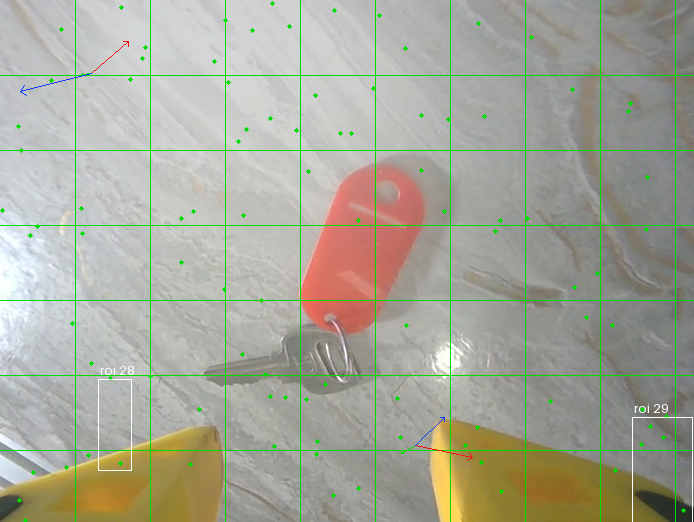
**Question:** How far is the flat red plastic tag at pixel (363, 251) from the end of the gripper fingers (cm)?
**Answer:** approx 4.6cm

